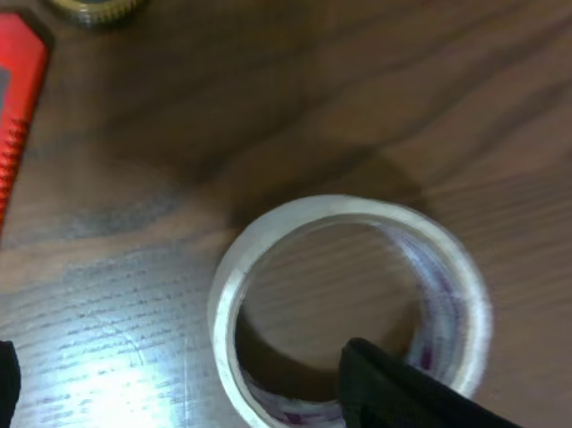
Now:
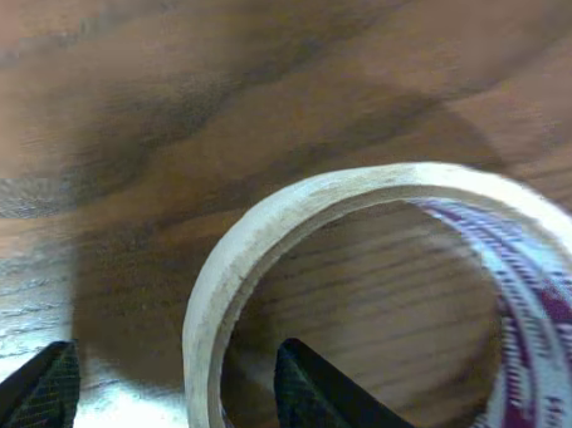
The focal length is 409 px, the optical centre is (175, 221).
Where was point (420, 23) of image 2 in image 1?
[359, 97]
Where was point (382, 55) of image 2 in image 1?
[335, 120]
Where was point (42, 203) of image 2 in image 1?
[111, 227]
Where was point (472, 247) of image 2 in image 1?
[399, 245]
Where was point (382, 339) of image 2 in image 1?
[341, 308]
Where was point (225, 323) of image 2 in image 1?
[237, 300]
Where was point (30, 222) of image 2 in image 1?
[104, 240]
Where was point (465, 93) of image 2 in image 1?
[391, 143]
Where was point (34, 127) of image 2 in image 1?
[105, 177]
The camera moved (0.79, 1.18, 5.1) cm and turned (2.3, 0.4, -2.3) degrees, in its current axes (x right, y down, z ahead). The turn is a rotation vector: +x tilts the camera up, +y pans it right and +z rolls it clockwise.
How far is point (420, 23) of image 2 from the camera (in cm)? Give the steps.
Match in image 1: (359, 97)
Lens distortion: small
With the camera's turn undone = (359, 97) rotated by (-2.3, -0.4, 2.3) degrees = (358, 122)
Disparity in y = 122 − 23 = 99 px
Pixels from centre = 122 − 221 = -99 px
Depth = (focal length × move down − pixels from centre × move ahead) / disparity = (409 × 1.18 − (-99) × 5.1) / 99 = (482.62 − (-504.9)) / 99 = 987.52 / 99 = 10.0 cm
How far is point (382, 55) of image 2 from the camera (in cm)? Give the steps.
Match in image 1: (335, 120)
Lens distortion: small
With the camera's turn undone = (335, 120) rotated by (-2.3, -0.4, 2.3) degrees = (334, 144)
Disparity in y = 144 − 55 = 89 px
Pixels from centre = 144 − 221 = -77 px
Depth = (focal length × move down − pixels from centre × move ahead) / disparity = (409 × 1.18 − (-77) × 5.1) / 89 = (482.62 − (-392.7)) / 89 = 875.32 / 89 = 9.8 cm
